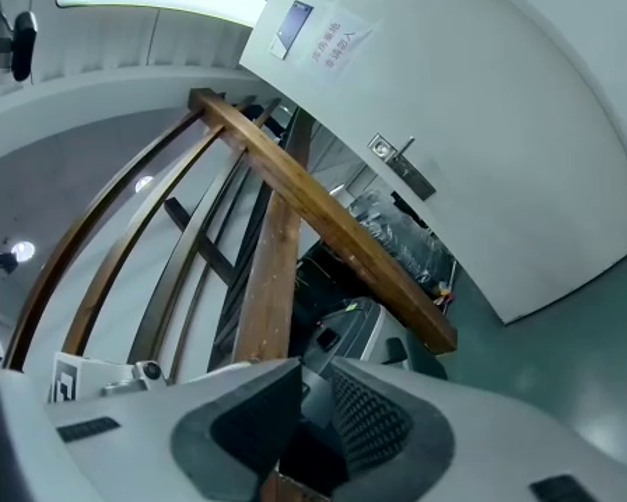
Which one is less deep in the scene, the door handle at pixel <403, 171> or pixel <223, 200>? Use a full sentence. The nearer to the camera, of the door handle at pixel <403, 171> and pixel <223, 200>, is the door handle at pixel <403, 171>.
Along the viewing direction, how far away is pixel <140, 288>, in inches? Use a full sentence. Pixel <140, 288> sits 64.5 inches from the camera.
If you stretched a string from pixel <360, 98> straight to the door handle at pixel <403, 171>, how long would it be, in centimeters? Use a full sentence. The straight-line distance between pixel <360, 98> and the door handle at pixel <403, 171> is 35.6 centimeters.
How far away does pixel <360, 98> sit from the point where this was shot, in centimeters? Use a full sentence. From the viewpoint of this photo, pixel <360, 98> is 76.7 centimeters away.
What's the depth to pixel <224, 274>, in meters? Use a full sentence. Pixel <224, 274> sits 2.133 meters from the camera.
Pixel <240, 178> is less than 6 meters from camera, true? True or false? True.
